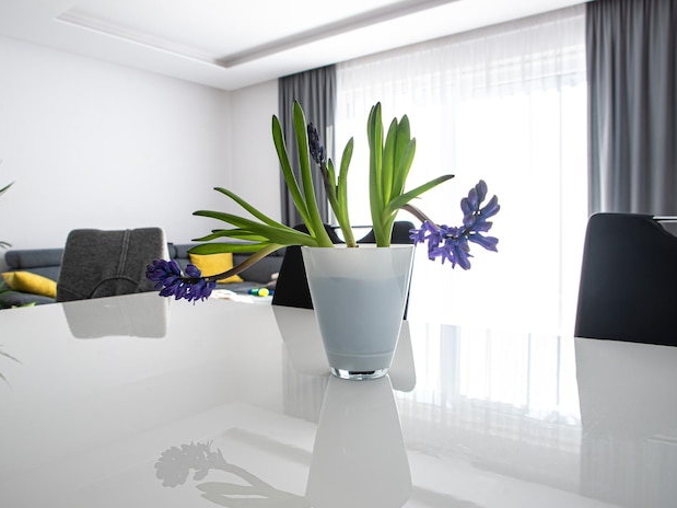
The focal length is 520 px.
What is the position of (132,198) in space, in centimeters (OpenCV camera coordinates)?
(-207, -56, 527)

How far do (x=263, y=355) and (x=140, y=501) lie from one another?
15.9 inches

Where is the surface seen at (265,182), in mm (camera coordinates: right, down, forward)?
(-846, -827, 6048)

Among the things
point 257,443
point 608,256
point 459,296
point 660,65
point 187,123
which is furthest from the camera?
point 187,123

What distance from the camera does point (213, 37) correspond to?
468 centimetres

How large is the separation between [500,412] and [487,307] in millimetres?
4077

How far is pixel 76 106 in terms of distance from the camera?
4.85 metres

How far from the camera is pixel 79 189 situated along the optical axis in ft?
15.9

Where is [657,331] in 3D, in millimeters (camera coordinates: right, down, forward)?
(547, 132, 896)

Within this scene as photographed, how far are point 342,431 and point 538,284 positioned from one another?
4.08 m

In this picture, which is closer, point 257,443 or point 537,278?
point 257,443

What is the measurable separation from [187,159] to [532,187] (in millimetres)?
3664

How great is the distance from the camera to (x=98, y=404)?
19.5 inches

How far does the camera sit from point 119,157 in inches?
203

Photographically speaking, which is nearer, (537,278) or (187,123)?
(537,278)

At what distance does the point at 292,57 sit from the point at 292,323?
14.7 feet

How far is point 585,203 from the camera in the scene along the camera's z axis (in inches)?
156

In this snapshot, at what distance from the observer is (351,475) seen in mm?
331

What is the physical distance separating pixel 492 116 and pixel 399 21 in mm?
1092

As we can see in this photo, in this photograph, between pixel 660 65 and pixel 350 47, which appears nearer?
pixel 660 65

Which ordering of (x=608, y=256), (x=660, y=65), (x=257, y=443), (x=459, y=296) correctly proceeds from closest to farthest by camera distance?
(x=257, y=443) < (x=608, y=256) < (x=660, y=65) < (x=459, y=296)

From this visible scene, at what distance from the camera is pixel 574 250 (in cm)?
402

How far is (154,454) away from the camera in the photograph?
371 mm
